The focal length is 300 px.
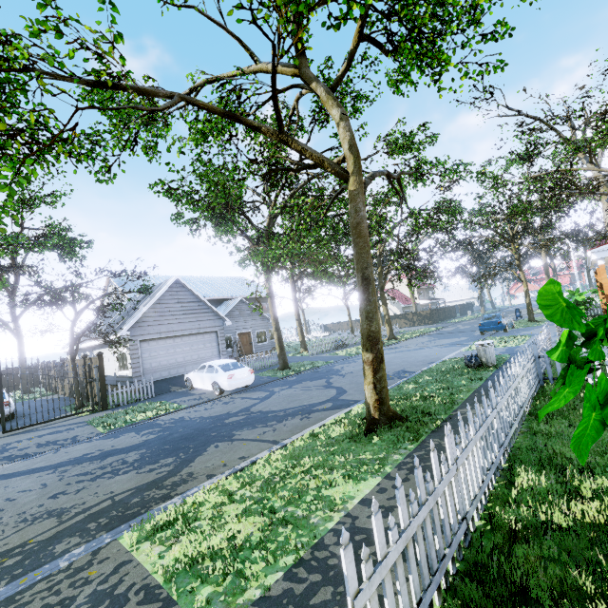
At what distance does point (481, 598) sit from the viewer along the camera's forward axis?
103 inches

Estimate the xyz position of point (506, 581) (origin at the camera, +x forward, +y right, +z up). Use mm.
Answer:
(2648, 1767, -2421)

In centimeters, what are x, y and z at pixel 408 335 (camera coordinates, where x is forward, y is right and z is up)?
(3078, 1063, -322)

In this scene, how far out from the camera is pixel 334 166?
7.72 meters

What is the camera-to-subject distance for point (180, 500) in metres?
5.30

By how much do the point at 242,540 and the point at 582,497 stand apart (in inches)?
160

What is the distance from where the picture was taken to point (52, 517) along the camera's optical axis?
17.4 ft

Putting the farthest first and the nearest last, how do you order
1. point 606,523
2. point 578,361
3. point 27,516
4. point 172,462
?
point 172,462 → point 27,516 → point 606,523 → point 578,361

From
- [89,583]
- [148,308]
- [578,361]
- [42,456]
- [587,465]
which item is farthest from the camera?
[148,308]

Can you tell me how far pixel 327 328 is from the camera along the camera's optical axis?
192ft

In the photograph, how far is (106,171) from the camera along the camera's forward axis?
1004 cm

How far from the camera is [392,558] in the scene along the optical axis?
7.23 feet

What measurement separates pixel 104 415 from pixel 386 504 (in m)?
12.8

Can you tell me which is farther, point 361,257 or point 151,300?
point 151,300

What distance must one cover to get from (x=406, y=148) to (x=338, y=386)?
15041 millimetres

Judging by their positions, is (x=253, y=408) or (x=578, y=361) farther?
(x=253, y=408)

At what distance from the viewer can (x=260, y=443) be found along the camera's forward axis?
24.3ft

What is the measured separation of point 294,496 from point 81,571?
283 centimetres

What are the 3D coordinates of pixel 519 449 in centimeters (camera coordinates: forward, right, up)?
(491, 347, -235)

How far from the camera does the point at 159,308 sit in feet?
59.9

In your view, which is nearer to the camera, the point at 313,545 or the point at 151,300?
the point at 313,545

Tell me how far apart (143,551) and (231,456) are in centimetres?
287

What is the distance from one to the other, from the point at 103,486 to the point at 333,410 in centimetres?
585
